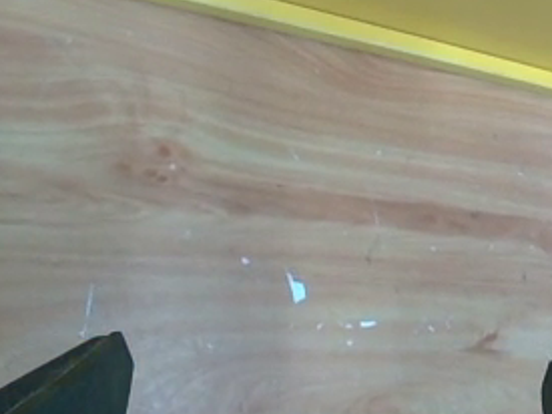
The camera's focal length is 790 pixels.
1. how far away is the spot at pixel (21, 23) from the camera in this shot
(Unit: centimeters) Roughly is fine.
Looks like 31 centimeters.
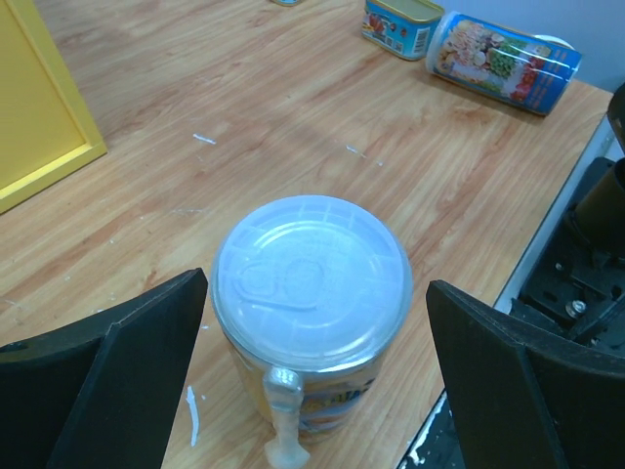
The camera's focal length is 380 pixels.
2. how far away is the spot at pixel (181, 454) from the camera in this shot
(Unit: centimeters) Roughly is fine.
Looks like 21 centimeters.
